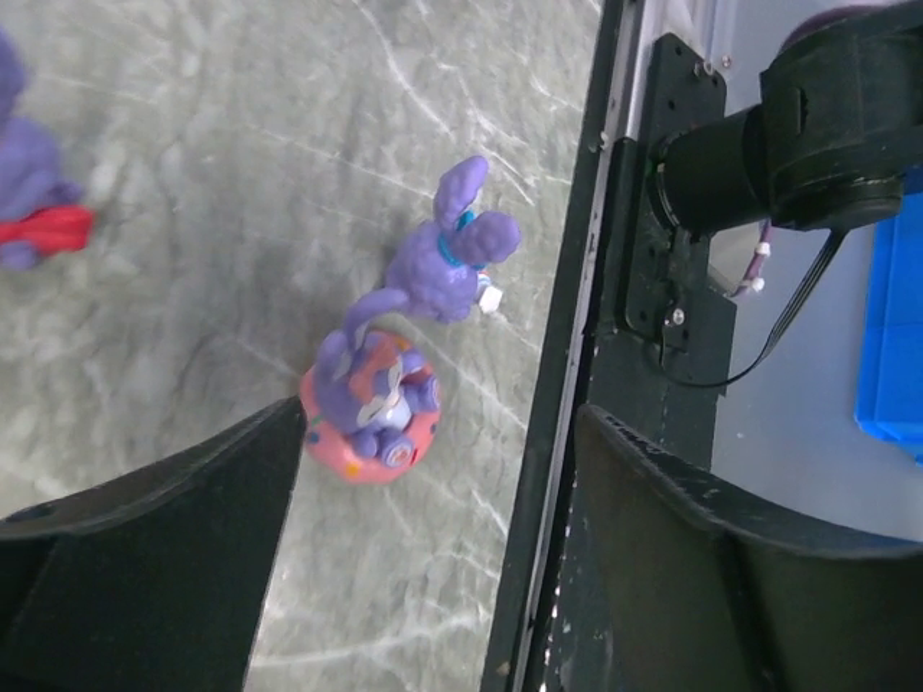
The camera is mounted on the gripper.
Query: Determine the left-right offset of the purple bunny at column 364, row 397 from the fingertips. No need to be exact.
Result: left: 3 centimeters
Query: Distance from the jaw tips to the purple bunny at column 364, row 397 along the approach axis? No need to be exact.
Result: 3 centimeters
